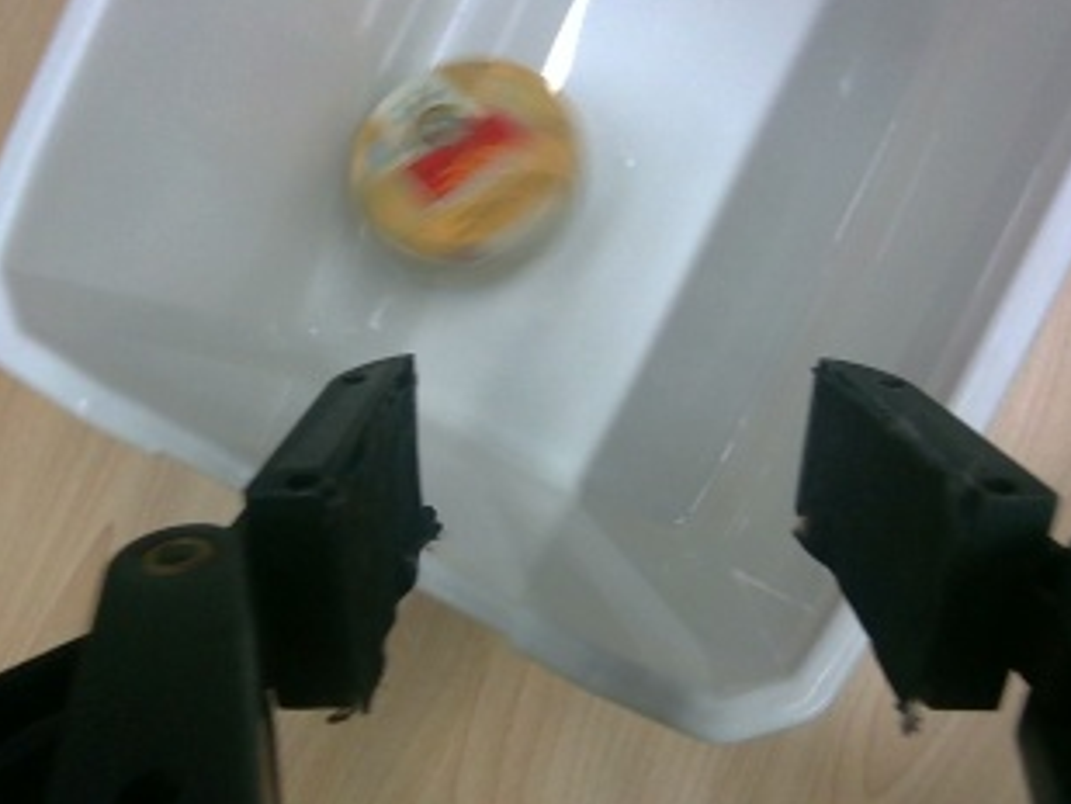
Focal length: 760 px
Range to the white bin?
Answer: The depth is 247 mm.
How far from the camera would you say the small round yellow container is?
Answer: About 238 mm.
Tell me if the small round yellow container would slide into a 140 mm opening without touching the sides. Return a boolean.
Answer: true
